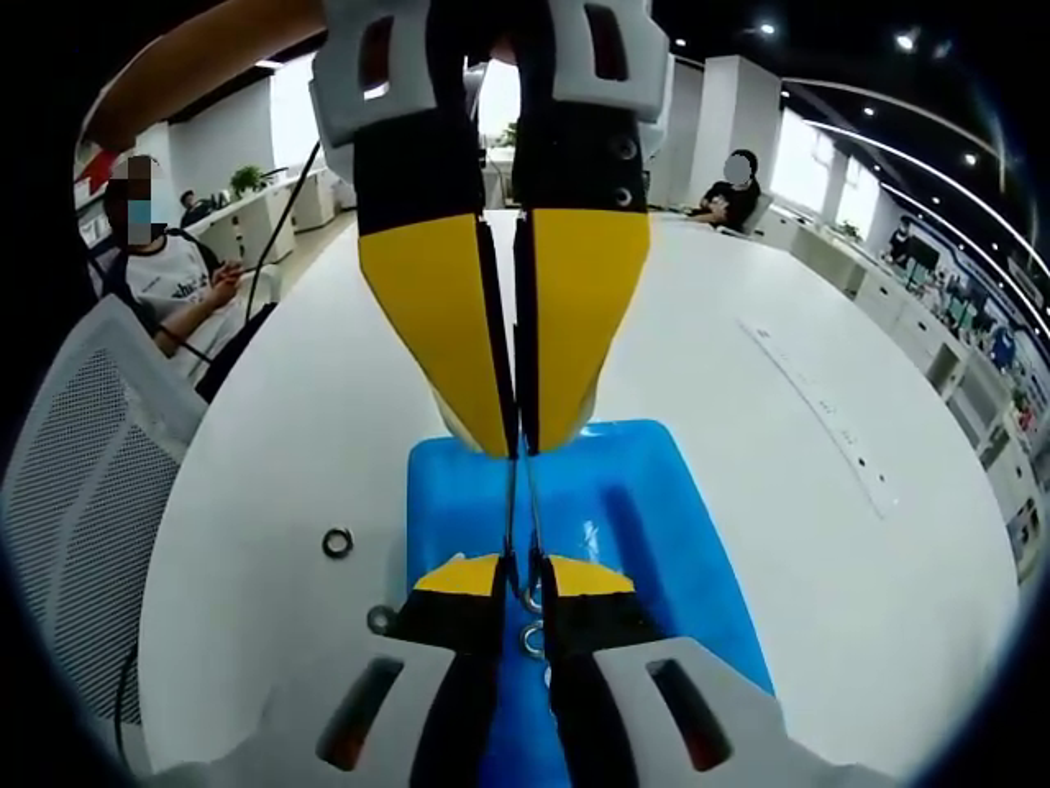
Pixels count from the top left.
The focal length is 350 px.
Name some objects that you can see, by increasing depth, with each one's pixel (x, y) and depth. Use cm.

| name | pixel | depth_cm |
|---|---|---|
| metal ring | [379, 618] | 13.2 |
| metal ring | [338, 544] | 15.7 |
| blue plastic tray | [622, 496] | 18.4 |

